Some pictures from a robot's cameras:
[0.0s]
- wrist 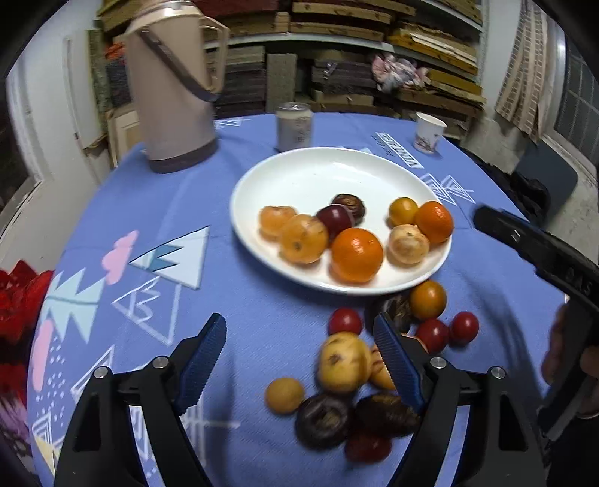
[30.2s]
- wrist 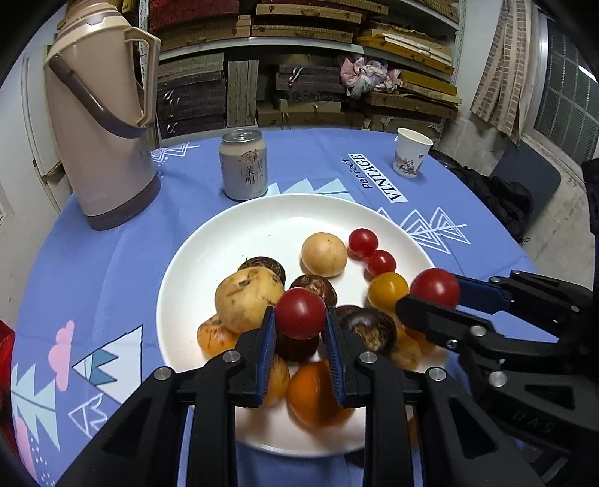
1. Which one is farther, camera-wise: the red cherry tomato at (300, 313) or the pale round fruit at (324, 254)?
pale round fruit
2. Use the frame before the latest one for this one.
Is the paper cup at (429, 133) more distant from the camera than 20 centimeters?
Yes.
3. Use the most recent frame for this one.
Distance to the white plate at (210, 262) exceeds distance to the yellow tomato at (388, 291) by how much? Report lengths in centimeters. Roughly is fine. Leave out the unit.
4
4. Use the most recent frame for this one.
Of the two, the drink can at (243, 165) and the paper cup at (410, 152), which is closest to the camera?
drink can
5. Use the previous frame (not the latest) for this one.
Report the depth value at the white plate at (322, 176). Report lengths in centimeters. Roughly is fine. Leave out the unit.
33
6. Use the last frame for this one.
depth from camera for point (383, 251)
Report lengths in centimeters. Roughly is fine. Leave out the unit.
22
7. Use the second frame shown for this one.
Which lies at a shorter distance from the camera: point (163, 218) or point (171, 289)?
point (171, 289)
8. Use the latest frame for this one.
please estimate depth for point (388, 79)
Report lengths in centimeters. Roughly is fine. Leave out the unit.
96
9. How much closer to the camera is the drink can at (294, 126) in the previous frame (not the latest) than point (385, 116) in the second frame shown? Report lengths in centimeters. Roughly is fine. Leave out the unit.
77
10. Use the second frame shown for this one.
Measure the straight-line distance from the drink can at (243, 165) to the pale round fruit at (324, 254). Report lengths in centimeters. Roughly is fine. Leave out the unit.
16
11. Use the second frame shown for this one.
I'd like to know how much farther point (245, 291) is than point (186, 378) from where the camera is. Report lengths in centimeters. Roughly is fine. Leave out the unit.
6
